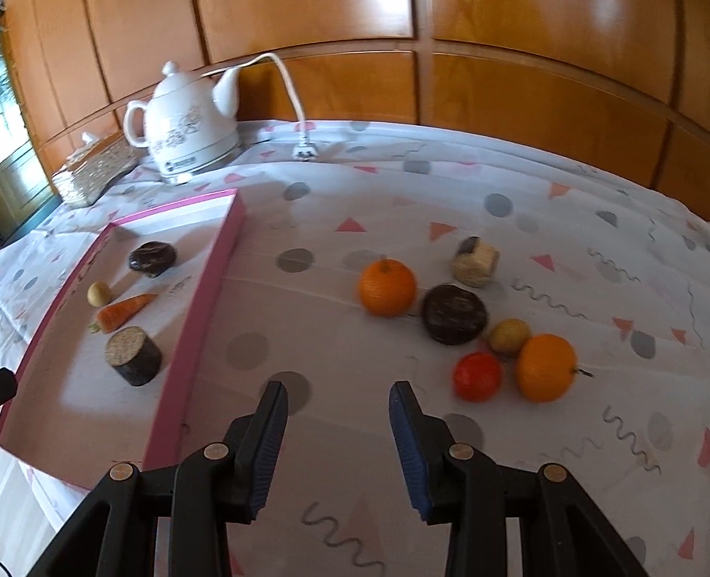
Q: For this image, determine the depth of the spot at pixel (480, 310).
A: 0.197 meters
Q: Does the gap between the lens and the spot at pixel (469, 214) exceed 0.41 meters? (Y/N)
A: N
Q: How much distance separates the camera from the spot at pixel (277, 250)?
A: 0.276 meters
